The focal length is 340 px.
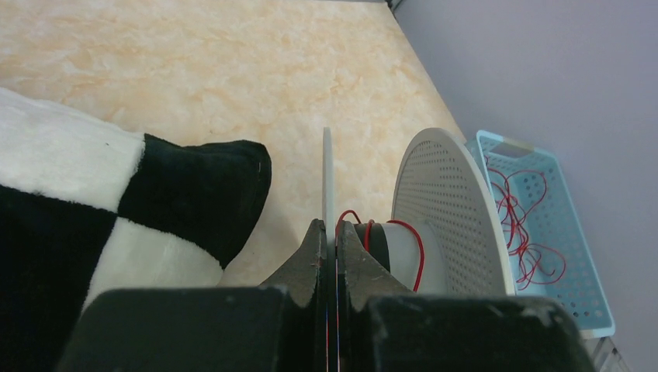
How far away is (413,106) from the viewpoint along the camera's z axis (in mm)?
593

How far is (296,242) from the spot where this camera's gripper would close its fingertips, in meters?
0.25

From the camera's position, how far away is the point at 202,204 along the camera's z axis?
217 mm

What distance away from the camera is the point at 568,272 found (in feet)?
1.79

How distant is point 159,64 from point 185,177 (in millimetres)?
250

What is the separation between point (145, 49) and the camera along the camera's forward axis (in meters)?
0.39

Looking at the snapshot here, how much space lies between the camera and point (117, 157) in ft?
0.62

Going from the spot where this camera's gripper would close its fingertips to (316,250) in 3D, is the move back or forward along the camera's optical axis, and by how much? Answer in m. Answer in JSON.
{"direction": "back", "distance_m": 0.044}

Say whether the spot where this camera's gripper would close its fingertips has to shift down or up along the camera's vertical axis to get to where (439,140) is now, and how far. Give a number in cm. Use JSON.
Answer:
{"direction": "up", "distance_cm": 4.5}

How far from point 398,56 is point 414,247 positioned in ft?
1.71

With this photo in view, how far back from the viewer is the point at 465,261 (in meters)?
0.16

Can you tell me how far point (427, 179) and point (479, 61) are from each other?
0.54m

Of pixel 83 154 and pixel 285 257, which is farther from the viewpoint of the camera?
pixel 285 257

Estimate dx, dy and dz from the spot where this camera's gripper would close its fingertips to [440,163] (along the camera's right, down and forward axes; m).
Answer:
(0.060, -0.032, 0.041)

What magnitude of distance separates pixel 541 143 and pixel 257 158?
536mm

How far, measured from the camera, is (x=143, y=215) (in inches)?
7.11

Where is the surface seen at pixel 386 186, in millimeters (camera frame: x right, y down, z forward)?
(76, 0, 490)

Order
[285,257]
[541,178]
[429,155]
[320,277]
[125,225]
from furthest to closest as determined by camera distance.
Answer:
[541,178]
[285,257]
[429,155]
[125,225]
[320,277]

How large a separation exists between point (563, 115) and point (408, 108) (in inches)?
10.22

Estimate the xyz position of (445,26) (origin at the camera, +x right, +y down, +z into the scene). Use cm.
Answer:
(22.3, -32.2, 67.2)

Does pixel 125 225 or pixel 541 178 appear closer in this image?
pixel 125 225

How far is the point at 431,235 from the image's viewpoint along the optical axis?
196mm

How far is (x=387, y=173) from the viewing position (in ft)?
1.64

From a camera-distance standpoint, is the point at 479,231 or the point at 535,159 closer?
the point at 479,231

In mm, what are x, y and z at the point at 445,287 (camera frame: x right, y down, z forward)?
(57, 53, 172)

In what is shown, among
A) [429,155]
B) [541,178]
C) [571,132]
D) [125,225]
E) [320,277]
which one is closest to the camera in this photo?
[320,277]

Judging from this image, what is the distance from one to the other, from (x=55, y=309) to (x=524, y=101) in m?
0.68
